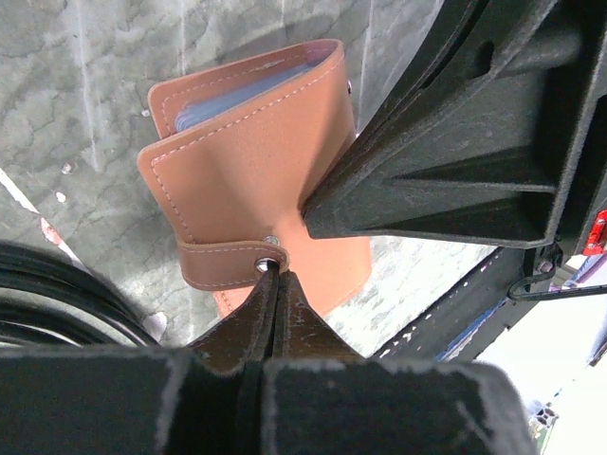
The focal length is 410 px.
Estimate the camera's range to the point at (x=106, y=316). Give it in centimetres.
Around 13.7 centimetres.
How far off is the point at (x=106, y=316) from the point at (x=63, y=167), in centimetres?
I get 5.1 centimetres.
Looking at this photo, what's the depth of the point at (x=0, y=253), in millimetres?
About 116 millimetres from the camera.
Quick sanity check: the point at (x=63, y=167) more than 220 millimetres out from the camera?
No
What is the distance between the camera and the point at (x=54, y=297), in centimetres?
Roughly 12.6 centimetres from the viewpoint.
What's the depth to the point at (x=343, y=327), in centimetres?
Around 24.1 centimetres.
